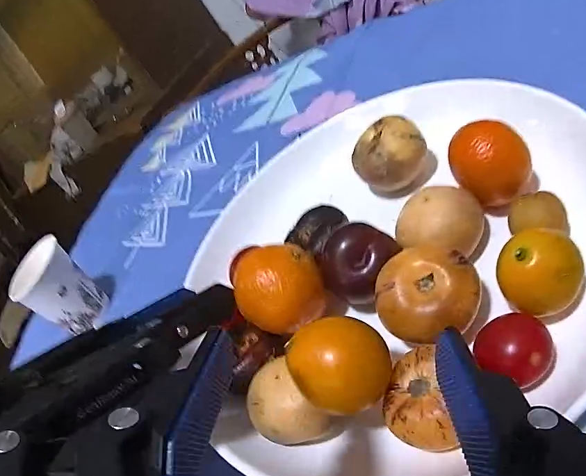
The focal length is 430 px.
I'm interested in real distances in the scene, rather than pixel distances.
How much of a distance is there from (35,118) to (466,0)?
1.90 m

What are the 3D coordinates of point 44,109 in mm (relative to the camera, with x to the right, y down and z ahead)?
(-1144, -566, 1648)

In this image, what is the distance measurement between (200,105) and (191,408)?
22.51 inches

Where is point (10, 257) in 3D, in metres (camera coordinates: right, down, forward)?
(-1.411, 0.104, 1.790)

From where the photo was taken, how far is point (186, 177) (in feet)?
1.53

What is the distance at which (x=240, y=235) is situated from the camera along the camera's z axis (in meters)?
0.29

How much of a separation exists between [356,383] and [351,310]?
7.6 centimetres

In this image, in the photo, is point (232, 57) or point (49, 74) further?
point (49, 74)

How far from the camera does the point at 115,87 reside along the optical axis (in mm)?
1491

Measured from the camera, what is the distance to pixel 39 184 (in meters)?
1.42

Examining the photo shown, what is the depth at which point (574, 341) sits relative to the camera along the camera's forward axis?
139 mm

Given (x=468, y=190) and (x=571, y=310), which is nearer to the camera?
(x=571, y=310)

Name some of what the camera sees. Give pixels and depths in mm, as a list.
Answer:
- orange fruit (338, 365): 147 mm

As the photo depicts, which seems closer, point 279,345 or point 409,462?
point 409,462

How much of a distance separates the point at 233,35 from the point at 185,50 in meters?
0.23

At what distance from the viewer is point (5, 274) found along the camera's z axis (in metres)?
1.87

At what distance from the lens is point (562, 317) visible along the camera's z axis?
151 millimetres

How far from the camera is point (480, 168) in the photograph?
18.6 cm
